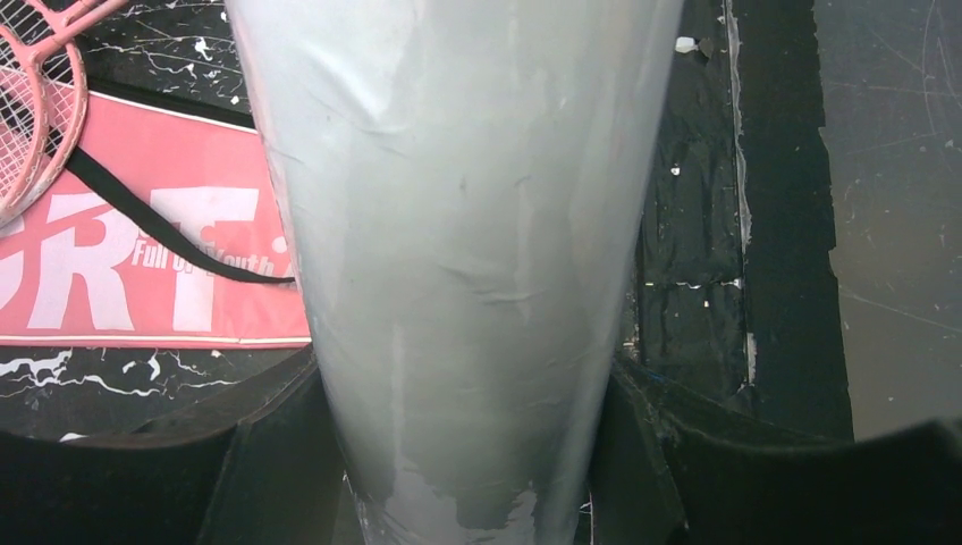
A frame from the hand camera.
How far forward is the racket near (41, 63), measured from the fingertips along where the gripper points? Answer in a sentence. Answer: Along the gripper's pointing direction, the racket near (41, 63) lies ahead of the fingertips by 27.9cm.
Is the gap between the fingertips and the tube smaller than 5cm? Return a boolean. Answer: False
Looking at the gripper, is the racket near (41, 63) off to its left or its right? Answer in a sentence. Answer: The racket near (41, 63) lies to the gripper's left.
